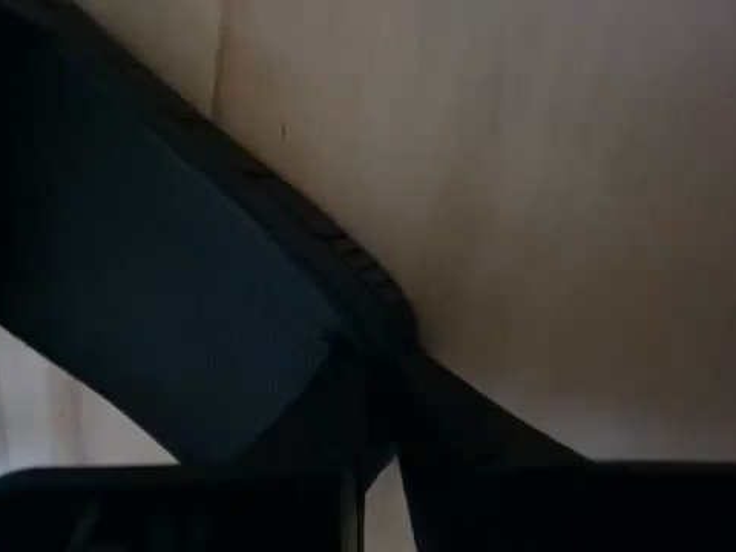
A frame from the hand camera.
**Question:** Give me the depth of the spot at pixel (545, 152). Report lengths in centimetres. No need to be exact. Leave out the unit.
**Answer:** 10

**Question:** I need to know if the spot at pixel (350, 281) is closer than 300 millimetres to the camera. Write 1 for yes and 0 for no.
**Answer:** 1

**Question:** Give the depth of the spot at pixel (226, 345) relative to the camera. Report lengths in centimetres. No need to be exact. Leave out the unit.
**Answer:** 14

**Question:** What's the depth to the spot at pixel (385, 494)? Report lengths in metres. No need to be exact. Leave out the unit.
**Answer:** 0.13

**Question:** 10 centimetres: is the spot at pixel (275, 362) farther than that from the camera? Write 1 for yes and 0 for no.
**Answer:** 1

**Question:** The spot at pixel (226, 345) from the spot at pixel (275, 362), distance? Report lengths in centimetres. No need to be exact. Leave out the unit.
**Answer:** 2

